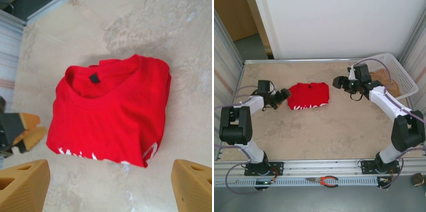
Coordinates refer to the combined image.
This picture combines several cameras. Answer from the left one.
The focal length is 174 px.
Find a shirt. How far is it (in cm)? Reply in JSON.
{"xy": [110, 110], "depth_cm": 26.7}
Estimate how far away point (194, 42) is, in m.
0.249
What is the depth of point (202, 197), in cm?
6.5
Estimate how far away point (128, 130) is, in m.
0.243
